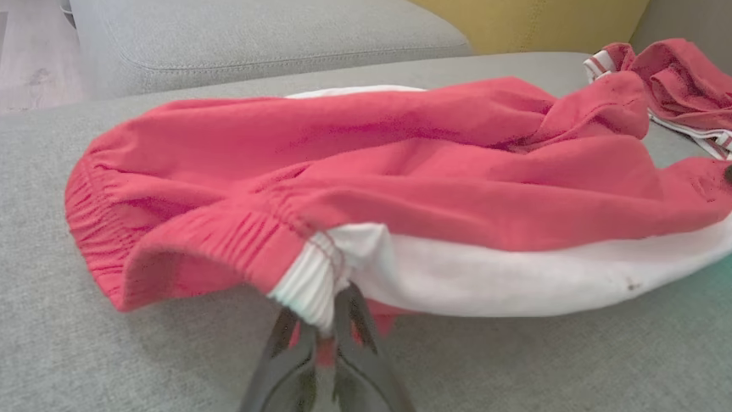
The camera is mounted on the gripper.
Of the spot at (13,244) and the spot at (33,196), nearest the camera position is the spot at (13,244).
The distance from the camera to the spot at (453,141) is 20.8 cm.
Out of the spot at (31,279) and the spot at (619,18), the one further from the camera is the spot at (619,18).
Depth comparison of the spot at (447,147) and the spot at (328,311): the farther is the spot at (447,147).
